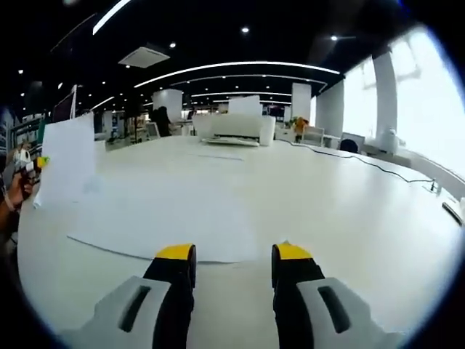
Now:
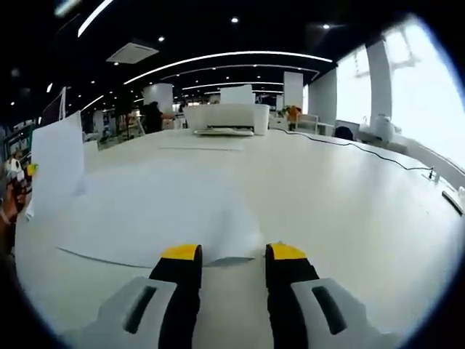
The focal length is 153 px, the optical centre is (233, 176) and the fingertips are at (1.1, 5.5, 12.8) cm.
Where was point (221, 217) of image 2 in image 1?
[224, 222]
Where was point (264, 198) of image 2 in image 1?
[265, 206]
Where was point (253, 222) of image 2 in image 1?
[254, 228]
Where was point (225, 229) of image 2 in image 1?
[226, 232]
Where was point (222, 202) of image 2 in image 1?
[227, 208]
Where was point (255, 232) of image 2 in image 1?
[254, 237]
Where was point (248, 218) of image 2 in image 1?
[249, 224]
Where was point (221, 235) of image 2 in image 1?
[221, 237]
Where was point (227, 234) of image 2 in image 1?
[227, 237]
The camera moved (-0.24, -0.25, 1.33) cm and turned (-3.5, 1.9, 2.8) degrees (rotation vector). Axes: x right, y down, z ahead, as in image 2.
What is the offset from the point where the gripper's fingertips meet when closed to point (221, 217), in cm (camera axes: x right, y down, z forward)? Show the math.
Same point in image 1: (224, 222)
Lens distortion: small
Corrected for the turn = (224, 222) rotated by (3.5, -1.9, -2.8) degrees = (221, 213)
Disparity in y = 213 - 217 = -4 px, too small to triangulate
Estimated depth ≈ 16.1 cm
Right of the camera = (x - centre x) * depth / focal length = (221 - 233) * 16.1 / 153 = -1.3 cm
Down from the camera = (y - centre y) * depth / focal length = (217 - 176) * 16.1 / 153 = 4.3 cm
From the fingertips = (right, down, depth) - fingertips = (-1.3, 4.3, 16.1) - (1.1, 5.5, 12.8) = (-2.4, -1.2, 3.3) cm
Between the fingers? no
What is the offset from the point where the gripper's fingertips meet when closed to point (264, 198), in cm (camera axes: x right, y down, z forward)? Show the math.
Same point in image 1: (265, 206)
Lens distortion: small
Corrected for the turn = (265, 206) rotated by (3.5, -1.9, -2.8) degrees = (261, 195)
Disparity in x = 261 - 264 = -3 px, too small to triangulate
Estimated depth ≈ 19.7 cm
Right of the camera = (x - centre x) * depth / focal length = (264 - 233) * 19.7 / 153 = 4.0 cm
Down from the camera = (y - centre y) * depth / focal length = (198 - 176) * 19.7 / 153 = 2.8 cm
From the fingertips = (right, down, depth) - fingertips = (4.0, 2.8, 19.7) - (1.1, 5.5, 12.8) = (2.9, -2.7, 6.9) cm
Between the fingers? no
